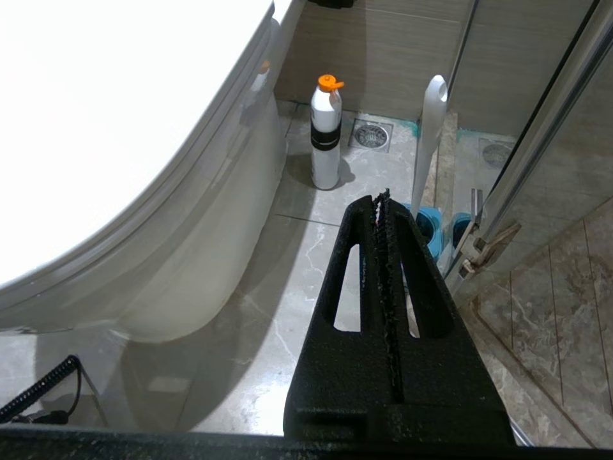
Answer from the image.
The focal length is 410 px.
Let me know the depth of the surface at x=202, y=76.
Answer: 45.2 cm.
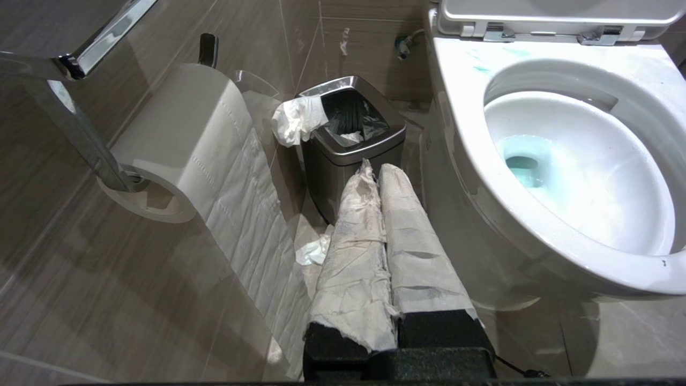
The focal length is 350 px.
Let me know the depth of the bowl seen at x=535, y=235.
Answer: 39.3 cm.
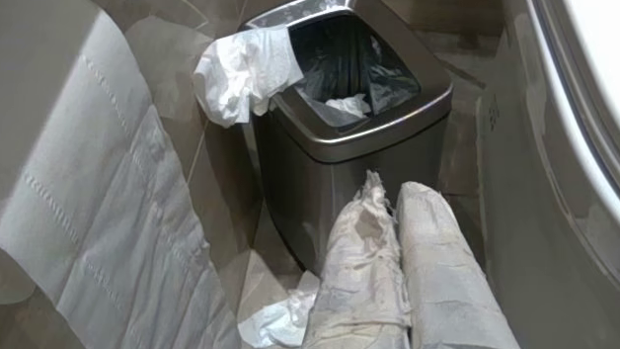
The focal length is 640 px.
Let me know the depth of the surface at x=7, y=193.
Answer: 19.7 cm.
